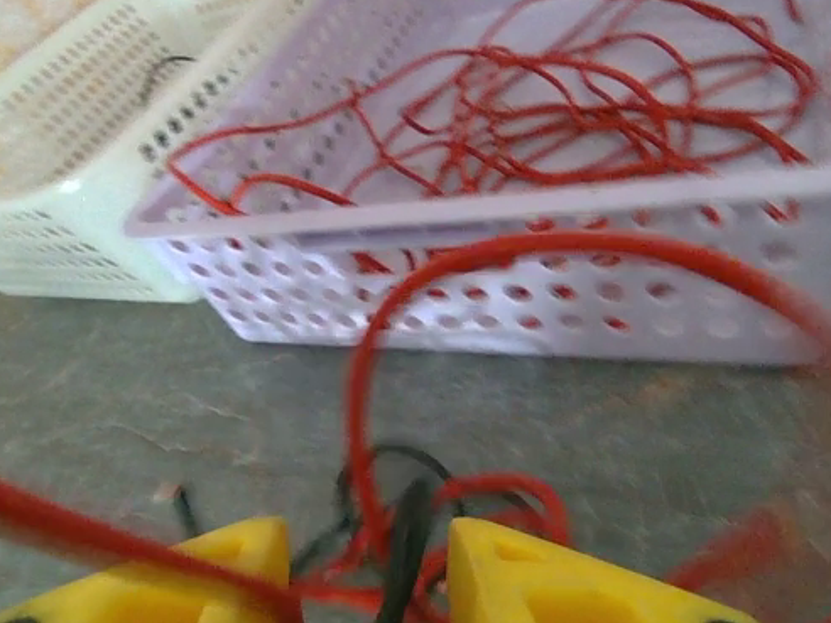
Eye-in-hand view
Forward gap along the tool axis between gripper tips and the white basket @ 31,233? Tell me briefly.
I'd say 8 inches.
left or right of the gripper, the white basket @ 31,233? Tell me briefly.
For the white basket @ 31,233, it's left.
